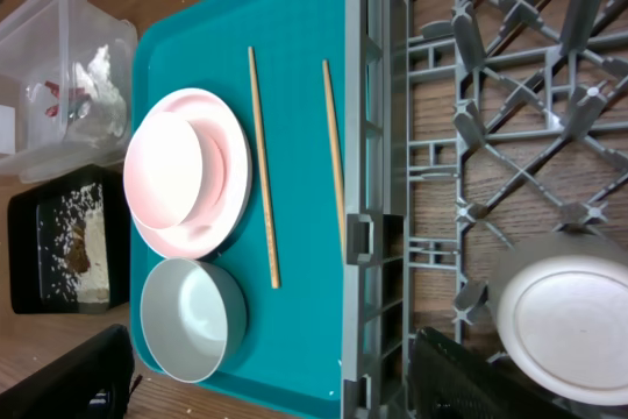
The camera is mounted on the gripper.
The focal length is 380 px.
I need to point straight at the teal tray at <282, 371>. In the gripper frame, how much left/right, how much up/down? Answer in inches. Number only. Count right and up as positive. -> +0.4, -8.6
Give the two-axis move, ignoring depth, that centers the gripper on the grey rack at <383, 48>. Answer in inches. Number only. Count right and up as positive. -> +2.9, +2.5
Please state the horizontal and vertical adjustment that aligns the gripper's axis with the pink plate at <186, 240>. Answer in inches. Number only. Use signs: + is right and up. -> -3.7, -5.2
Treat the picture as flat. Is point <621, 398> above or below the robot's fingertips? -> below
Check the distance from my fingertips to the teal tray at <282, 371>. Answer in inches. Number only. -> 11.3
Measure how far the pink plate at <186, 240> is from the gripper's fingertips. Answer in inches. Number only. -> 13.0
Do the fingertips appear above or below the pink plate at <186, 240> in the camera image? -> below
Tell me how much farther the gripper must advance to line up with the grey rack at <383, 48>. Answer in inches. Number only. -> 7.9
